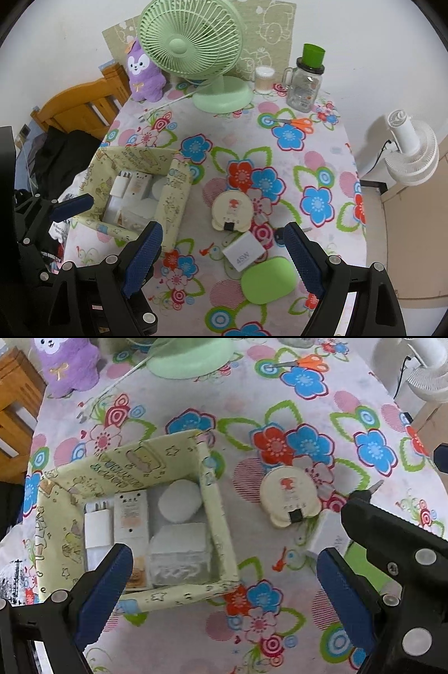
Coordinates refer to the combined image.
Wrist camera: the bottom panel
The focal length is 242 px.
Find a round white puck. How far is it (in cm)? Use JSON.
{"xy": [180, 500], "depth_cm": 28.0}
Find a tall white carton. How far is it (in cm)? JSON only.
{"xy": [131, 519], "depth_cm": 27.0}
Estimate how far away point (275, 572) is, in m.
0.265
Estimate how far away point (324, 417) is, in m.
0.353
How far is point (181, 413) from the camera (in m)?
0.367
